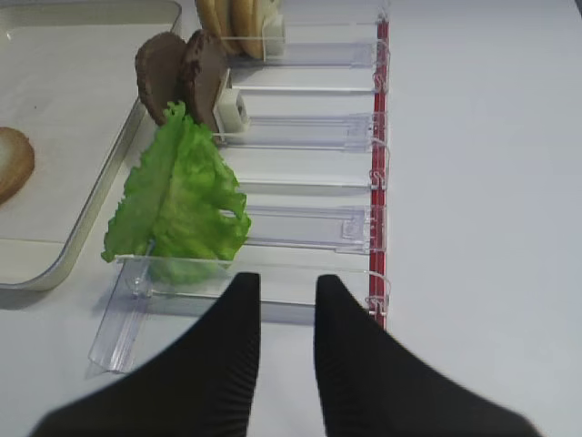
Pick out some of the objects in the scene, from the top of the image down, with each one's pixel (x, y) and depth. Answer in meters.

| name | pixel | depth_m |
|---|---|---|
| round bread bun | [215, 15] | 0.401 |
| round bread bun | [157, 63] | 0.343 |
| white tray | [67, 77] | 0.480 |
| bread slice | [16, 152] | 0.394 |
| green lettuce leaf | [183, 198] | 0.290 |

